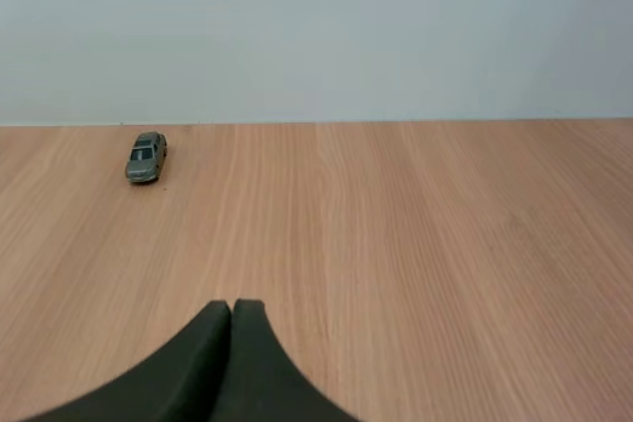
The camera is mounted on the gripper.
Input: Across, is the car bigger than 1.7 cm? True or false?
Output: True.
Input: distance camera the car
Measure in centimeters. Just the number.
Output: 40.8
